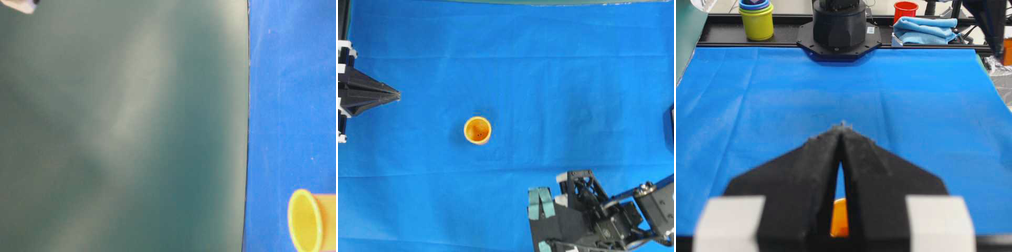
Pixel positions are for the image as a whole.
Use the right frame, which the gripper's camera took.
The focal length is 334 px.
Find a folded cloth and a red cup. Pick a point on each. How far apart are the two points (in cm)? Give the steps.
Folded cloth: at (926, 28), depth ≈ 88.2 cm
Red cup: at (905, 10), depth ≈ 93.9 cm
Difference in the image plane ≈ 8.2 cm
Depth difference = 93.9 - 88.2 = 5.7 cm
Total distance = sqrt(difference in the image plane^2 + depth difference^2) = sqrt(8.2^2 + 5.7^2) = 10.0 cm
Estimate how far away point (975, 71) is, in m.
0.772
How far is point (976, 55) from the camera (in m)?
0.836
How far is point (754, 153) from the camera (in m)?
0.551
